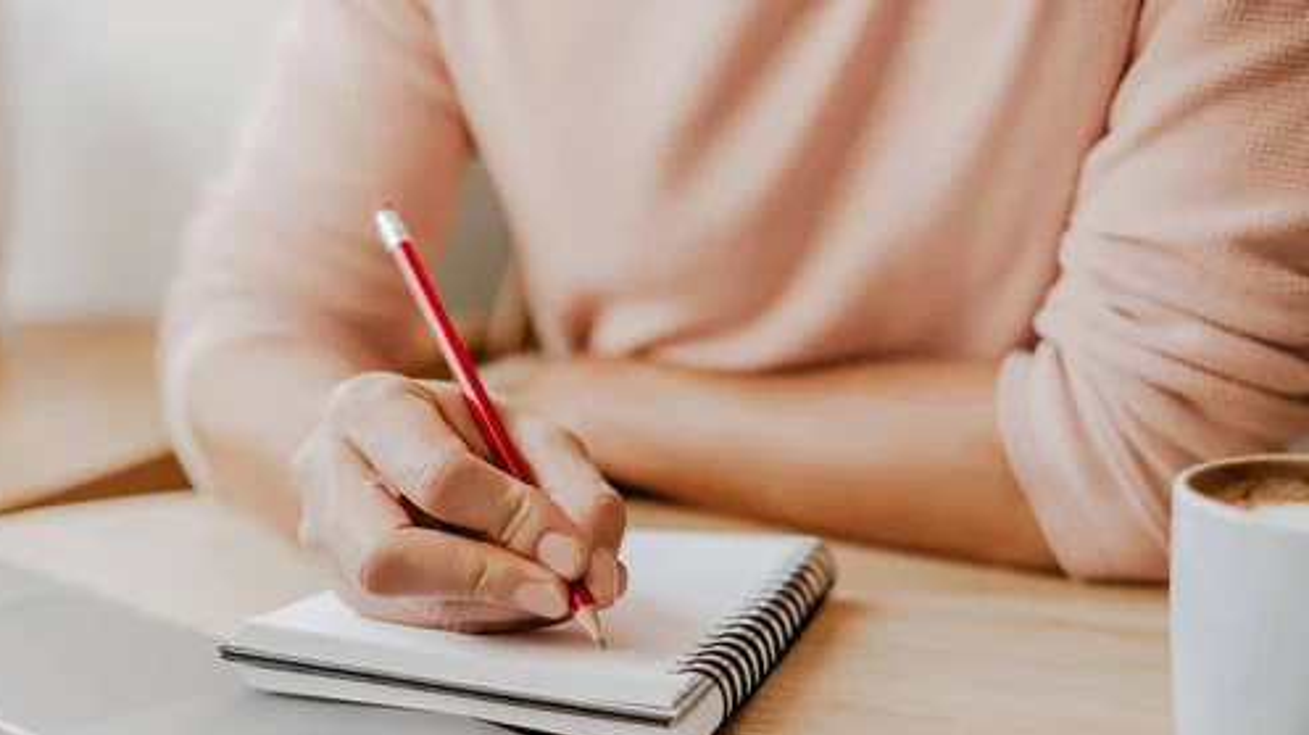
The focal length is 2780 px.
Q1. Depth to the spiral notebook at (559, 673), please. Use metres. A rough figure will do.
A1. 0.84 metres

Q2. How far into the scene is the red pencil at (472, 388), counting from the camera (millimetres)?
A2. 929 millimetres

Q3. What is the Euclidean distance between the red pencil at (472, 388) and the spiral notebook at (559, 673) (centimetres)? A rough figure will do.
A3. 13 centimetres

